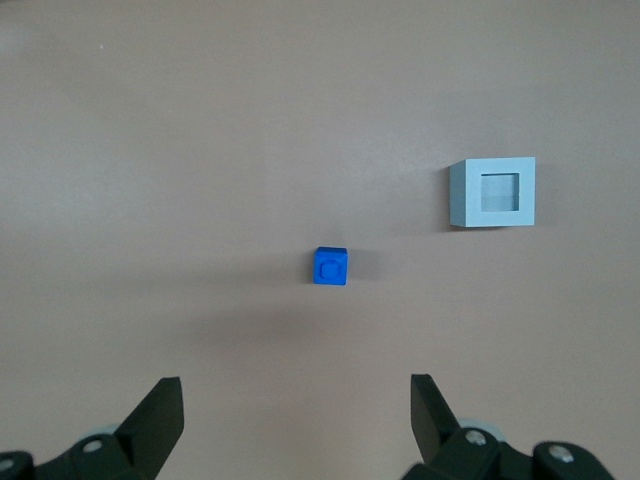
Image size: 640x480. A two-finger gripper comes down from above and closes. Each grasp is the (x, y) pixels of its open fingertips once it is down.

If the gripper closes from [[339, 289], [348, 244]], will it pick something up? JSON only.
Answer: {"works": true}

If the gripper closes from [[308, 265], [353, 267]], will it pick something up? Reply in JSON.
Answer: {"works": true}

